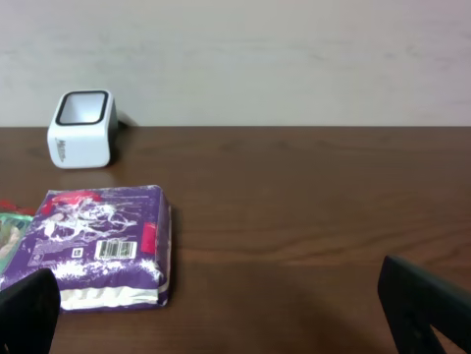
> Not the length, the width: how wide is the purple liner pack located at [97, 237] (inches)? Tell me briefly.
Close to 4.9 inches.
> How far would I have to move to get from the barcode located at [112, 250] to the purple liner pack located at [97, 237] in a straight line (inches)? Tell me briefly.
It's about 0.8 inches.
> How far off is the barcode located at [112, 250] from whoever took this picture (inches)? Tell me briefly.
The camera is 10.0 inches from the barcode located at [112, 250].
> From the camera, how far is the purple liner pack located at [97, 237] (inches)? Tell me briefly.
The camera is 10.4 inches from the purple liner pack located at [97, 237].
